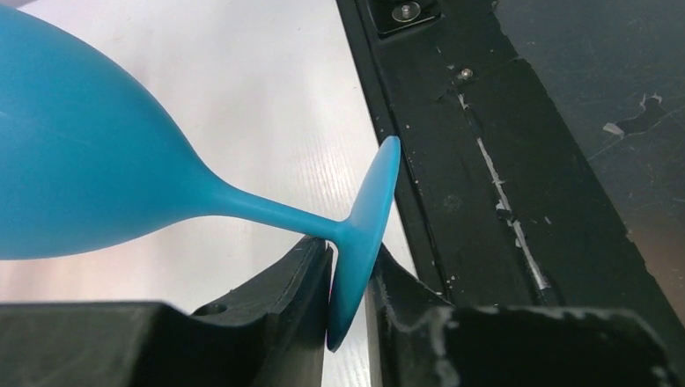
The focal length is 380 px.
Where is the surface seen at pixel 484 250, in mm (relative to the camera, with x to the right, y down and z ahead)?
(109, 43, 287)

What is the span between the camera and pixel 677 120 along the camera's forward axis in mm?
289

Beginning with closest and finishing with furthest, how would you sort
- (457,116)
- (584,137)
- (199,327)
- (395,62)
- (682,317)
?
1. (199,327)
2. (682,317)
3. (584,137)
4. (457,116)
5. (395,62)

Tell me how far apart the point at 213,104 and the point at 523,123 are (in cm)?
32.3

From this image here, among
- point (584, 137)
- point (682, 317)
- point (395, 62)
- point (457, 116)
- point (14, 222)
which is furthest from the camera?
point (395, 62)

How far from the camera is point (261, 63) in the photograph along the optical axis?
443 mm

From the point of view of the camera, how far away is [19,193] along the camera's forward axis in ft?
0.328

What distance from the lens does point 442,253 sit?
0.966 feet

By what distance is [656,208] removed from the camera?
26.6cm

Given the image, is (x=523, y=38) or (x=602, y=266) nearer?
(x=602, y=266)

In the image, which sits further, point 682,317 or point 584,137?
point 584,137

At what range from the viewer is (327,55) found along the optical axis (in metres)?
0.421

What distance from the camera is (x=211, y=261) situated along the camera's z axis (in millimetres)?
346

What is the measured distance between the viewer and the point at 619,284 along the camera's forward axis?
0.252 meters

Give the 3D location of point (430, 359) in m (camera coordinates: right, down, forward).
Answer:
(0.009, 0.016, 0.037)

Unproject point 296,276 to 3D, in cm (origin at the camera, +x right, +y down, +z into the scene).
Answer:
(-1.2, 2.1, 9.7)

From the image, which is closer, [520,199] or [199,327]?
[199,327]

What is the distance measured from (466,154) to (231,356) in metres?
0.305

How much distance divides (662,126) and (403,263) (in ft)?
0.765

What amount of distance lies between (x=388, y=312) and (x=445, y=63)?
1.140ft

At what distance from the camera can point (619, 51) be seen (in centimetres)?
32.8

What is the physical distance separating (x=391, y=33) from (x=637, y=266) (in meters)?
0.308

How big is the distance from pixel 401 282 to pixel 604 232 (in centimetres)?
25.1
